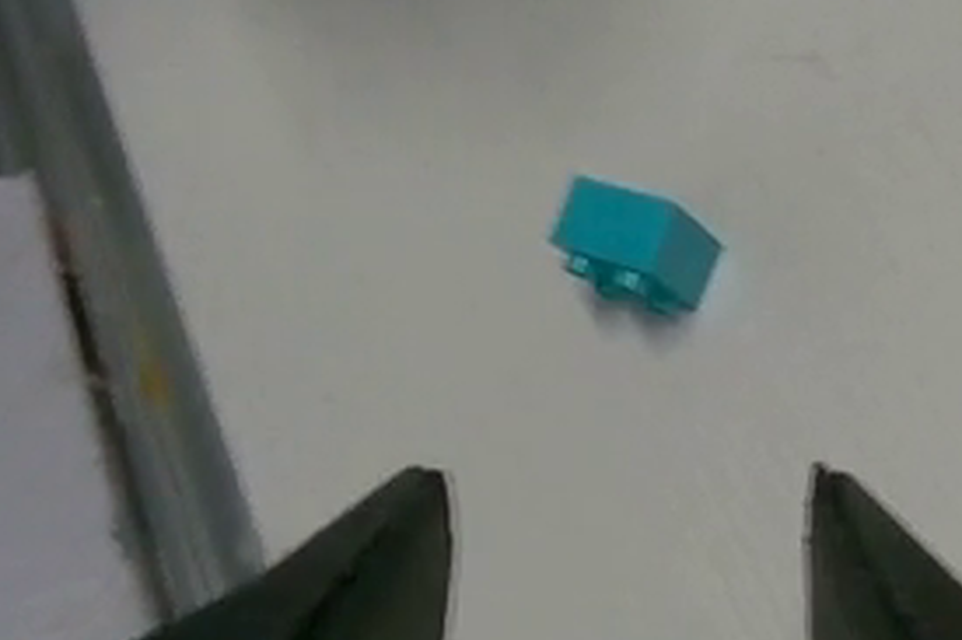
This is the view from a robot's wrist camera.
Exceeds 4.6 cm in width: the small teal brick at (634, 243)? nope
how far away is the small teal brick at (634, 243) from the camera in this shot 34.1 cm
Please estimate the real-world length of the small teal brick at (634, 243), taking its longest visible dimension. 4.0 cm
